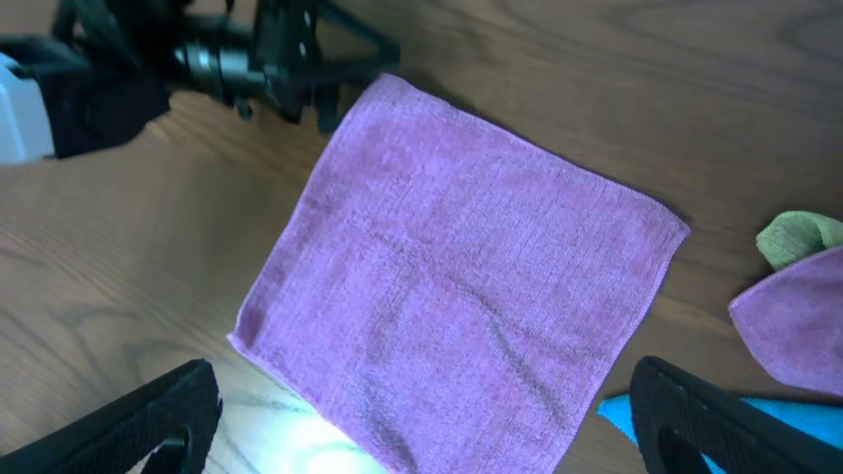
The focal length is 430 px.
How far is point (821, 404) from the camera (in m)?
0.28
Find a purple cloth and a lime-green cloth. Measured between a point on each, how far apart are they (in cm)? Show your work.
Purple cloth: at (449, 300), depth ≈ 35.9 cm
Lime-green cloth: at (804, 232), depth ≈ 29.8 cm
Difference in the image plane ≈ 25.2 cm
Depth difference = 35.9 − 29.8 = 6.1 cm
Distance = √(difference in the image plane² + depth difference²) = √(25.2² + 6.1²) = 25.9 cm
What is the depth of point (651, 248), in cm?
33.4
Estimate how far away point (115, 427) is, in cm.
6.5
